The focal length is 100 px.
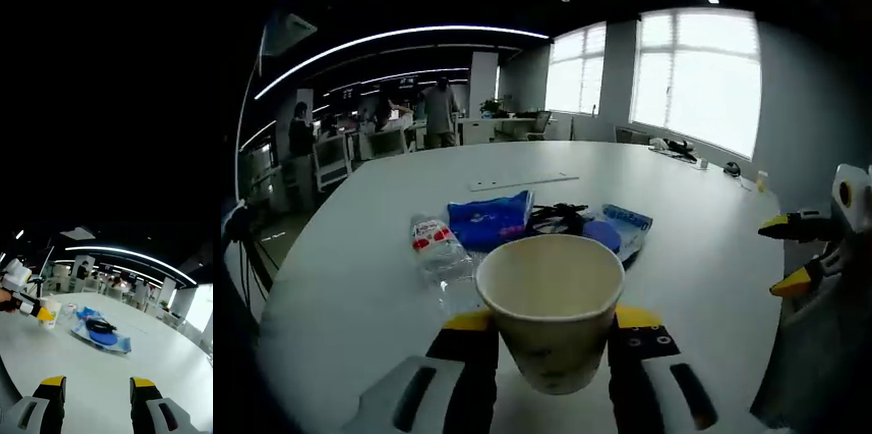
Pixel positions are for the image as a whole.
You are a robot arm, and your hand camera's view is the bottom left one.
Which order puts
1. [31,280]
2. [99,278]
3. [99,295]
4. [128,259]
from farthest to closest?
[128,259], [99,278], [99,295], [31,280]

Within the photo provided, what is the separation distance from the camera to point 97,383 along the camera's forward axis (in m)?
0.193

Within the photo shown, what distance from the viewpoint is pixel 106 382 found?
0.201 meters

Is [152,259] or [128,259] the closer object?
[152,259]

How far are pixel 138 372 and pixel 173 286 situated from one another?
622.3cm

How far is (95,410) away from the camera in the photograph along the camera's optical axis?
0.135 metres

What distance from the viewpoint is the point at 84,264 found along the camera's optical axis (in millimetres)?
2884

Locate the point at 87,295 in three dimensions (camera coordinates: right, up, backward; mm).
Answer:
(-185, 323, -937)

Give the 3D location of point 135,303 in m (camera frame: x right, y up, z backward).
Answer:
(0.899, 0.722, -2.803)

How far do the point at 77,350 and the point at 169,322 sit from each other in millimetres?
3578

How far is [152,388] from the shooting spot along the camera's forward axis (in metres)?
0.071

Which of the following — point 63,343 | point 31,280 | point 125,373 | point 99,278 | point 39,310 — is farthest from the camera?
point 99,278

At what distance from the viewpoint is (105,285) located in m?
3.151

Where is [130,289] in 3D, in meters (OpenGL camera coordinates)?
(0.808, 1.217, -2.931)

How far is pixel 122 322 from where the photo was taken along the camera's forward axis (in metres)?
0.566

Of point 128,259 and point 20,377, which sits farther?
point 128,259

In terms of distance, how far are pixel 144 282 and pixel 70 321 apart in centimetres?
271.1

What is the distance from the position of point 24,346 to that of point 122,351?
297 mm

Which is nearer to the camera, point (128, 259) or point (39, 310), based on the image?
point (39, 310)

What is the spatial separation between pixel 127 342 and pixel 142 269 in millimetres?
5910

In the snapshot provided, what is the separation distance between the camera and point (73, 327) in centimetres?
36.2

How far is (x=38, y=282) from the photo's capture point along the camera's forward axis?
573 millimetres

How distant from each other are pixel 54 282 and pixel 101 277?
2135 mm
